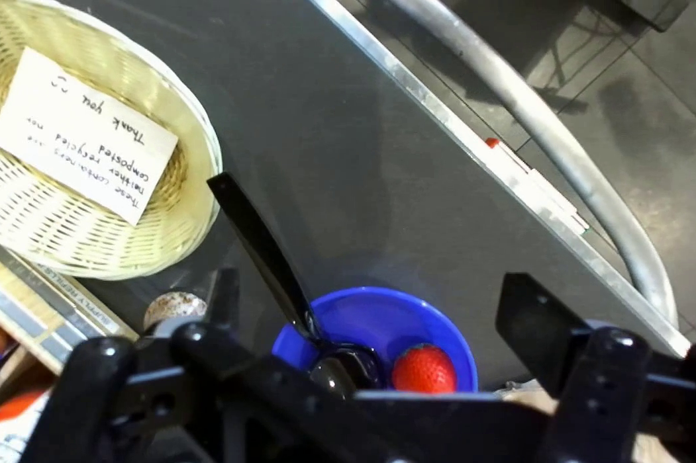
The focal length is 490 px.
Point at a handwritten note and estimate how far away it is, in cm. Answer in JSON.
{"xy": [87, 135], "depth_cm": 35.6}
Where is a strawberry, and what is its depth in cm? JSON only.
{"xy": [426, 368], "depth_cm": 33.7}
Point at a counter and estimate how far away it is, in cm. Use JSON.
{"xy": [335, 165], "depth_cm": 34.8}
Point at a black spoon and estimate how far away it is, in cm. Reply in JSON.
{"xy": [276, 278], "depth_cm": 32.1}
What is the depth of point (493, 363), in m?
0.37
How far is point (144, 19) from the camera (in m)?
0.34
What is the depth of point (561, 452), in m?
0.07
